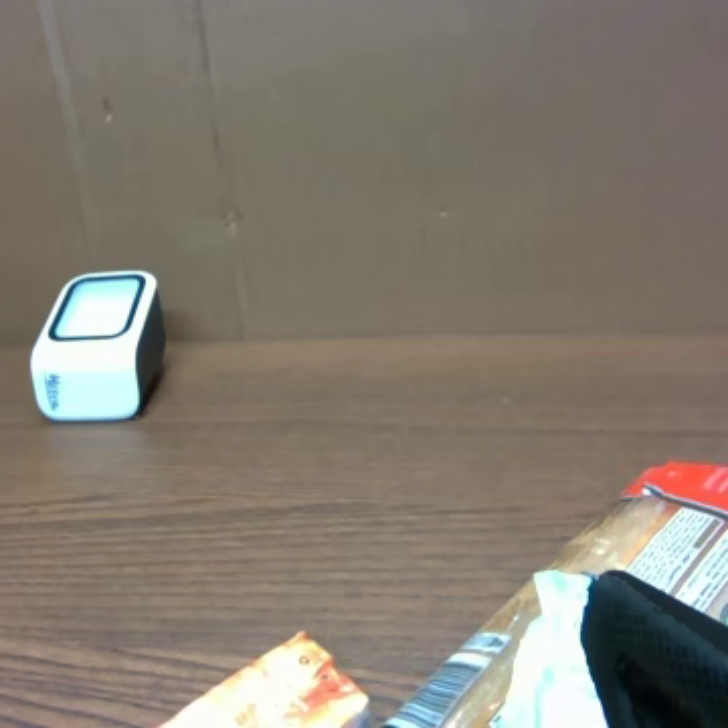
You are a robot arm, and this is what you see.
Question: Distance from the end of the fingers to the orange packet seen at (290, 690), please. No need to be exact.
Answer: around 19 cm

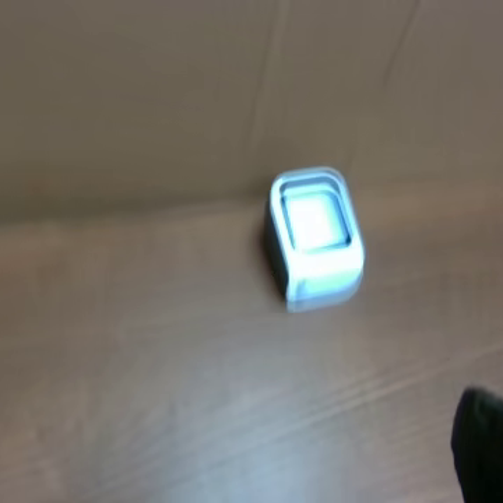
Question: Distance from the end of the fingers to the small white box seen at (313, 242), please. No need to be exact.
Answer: around 42 cm

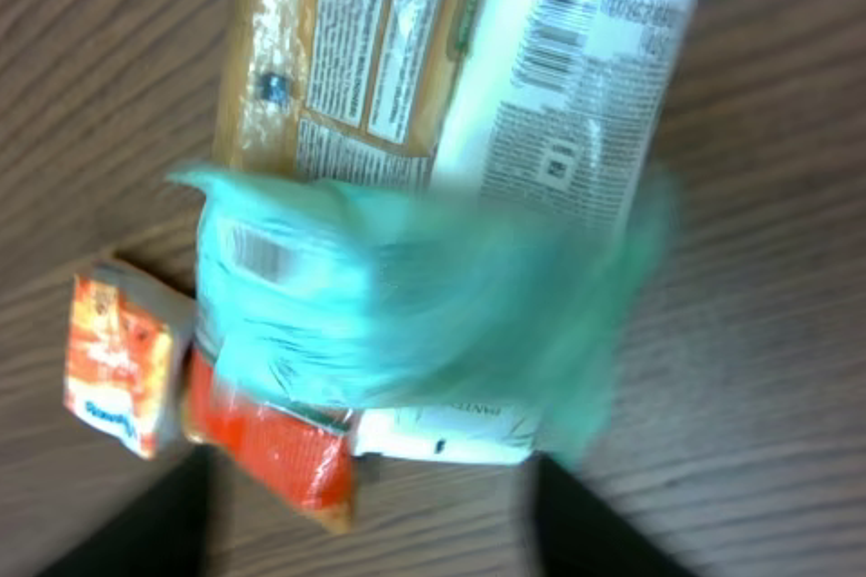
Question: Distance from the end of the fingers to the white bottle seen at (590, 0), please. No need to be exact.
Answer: around 11 cm

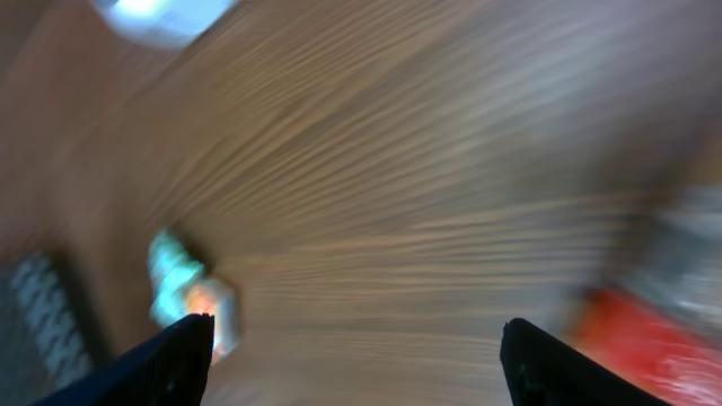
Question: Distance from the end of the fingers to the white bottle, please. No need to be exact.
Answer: around 32 cm

